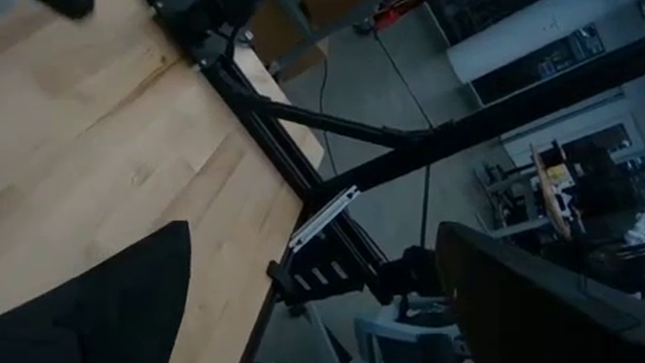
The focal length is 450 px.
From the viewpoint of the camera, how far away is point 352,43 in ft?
13.676

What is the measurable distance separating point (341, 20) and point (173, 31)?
1.809 meters

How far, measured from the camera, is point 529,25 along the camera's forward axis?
5.700m

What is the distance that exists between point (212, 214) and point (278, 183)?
0.624 feet

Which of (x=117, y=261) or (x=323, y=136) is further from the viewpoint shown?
(x=323, y=136)

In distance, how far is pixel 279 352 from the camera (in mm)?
1887

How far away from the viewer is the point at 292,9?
7.778 feet

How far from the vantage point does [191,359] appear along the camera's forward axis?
0.513 m

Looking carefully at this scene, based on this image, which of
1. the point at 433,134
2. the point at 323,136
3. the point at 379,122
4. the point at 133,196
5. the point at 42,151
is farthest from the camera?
the point at 379,122

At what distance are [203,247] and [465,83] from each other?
638.5cm

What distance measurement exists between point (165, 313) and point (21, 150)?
1.441 ft

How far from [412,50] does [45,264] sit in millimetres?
5592

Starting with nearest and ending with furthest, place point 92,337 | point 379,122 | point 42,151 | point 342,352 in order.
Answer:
1. point 92,337
2. point 42,151
3. point 342,352
4. point 379,122

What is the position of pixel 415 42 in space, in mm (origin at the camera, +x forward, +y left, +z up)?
(5751, -1149, 1751)

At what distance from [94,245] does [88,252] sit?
0.011 meters

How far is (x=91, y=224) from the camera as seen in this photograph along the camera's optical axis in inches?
18.24

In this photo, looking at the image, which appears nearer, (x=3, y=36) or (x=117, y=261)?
(x=117, y=261)

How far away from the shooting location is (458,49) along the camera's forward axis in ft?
19.886

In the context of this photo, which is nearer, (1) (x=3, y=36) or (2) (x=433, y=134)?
(1) (x=3, y=36)

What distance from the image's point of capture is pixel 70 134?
1.567 feet

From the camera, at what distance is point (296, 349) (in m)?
1.975

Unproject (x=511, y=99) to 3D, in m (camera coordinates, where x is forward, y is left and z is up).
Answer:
(0.656, -0.263, 0.115)

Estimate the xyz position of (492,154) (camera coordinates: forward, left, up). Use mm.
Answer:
(6325, -2262, 376)
